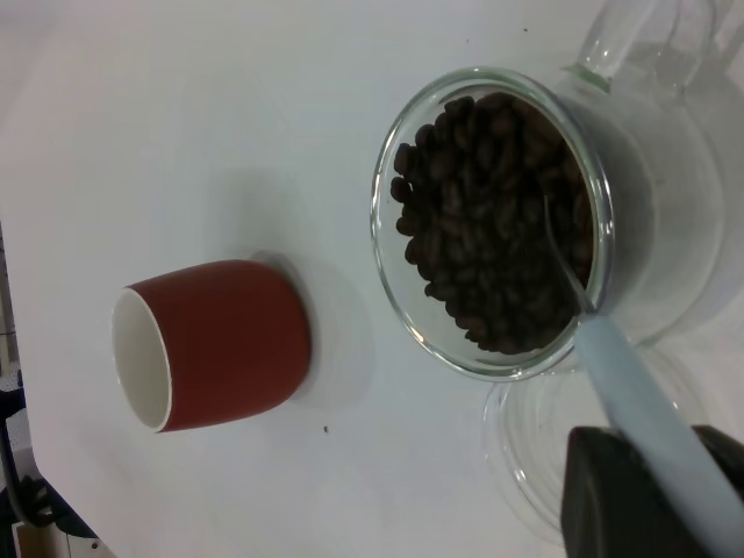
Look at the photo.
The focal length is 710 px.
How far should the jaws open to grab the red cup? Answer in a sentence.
Side to side, the width of the red cup is about 11.2 centimetres.
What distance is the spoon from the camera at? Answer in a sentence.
From where the picture was taken, the spoon is about 11.2 centimetres away.
